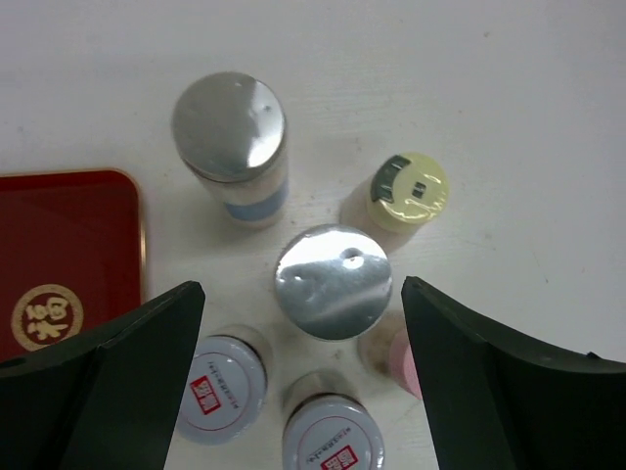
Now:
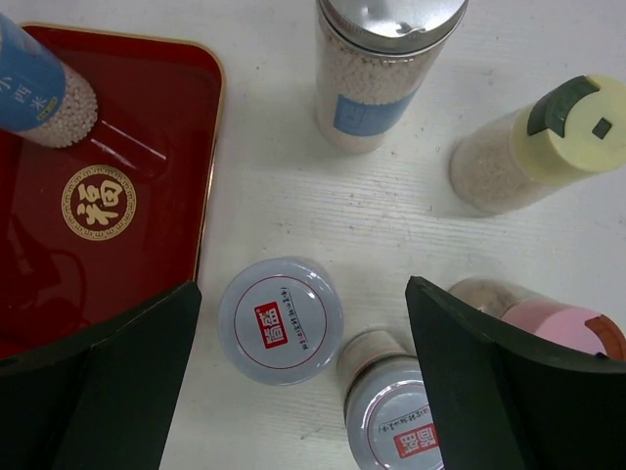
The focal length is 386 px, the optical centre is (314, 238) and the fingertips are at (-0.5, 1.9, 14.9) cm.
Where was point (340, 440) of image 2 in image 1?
out of view
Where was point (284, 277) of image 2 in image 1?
[208, 354]
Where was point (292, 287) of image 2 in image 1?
[217, 360]
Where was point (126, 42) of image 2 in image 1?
[47, 178]
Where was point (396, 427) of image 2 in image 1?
[321, 455]
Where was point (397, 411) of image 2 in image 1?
[319, 442]
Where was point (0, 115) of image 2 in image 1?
out of view
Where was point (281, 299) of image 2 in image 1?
[209, 372]
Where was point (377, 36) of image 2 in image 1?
[226, 175]
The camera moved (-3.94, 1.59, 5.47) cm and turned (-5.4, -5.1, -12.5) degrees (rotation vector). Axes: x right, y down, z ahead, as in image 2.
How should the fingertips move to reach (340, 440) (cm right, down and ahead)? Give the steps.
Same point in image 1: out of view, so can't triangulate
Estimated depth ≈ 27.3 cm
Right of the camera = (x - centre x) · depth / focal length = (340 - 314) · 27.3 / 386 = 1.8 cm
Down from the camera = (y - centre y) · depth / focal length = (440 - 238) · 27.3 / 386 = 14.3 cm
Offset = (right, down, depth) - fingertips = (1.8, 14.3, 27.3) - (-0.5, 1.9, 14.9) = (2.3, 12.4, 12.4) cm
Is that point where the fingertips would close? no
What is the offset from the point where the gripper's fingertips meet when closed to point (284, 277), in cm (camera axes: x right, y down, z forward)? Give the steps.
Same point in image 1: (208, 354)
Lens distortion: small
Corrected for the turn = (208, 354) rotated by (5.4, 5.1, 12.5) degrees = (228, 293)
Disparity in x = 228 - 284 = -56 px
Pixels from centre = 228 - 314 = -86 px
Depth = (focal length · move right - pixels from centre · move ahead) / disparity = (386 · (-3.94) - (-86) · 5.47) / (-56) = (-1520.84 - (-470.42)) / (-56) = -1050.42 / (-56) = 18.8 cm
Right of the camera = (x - centre x) · depth / focal length = (284 - 314) · 18.8 / 386 = -1.5 cm
Down from the camera = (y - centre y) · depth / focal length = (277 - 238) · 18.8 / 386 = 1.9 cm
Offset = (right, down, depth) - fingertips = (-1.5, 1.9, 18.8) - (-0.5, 1.9, 14.9) = (-1.0, 0.0, 3.9) cm
Is that point where the fingertips would close? no
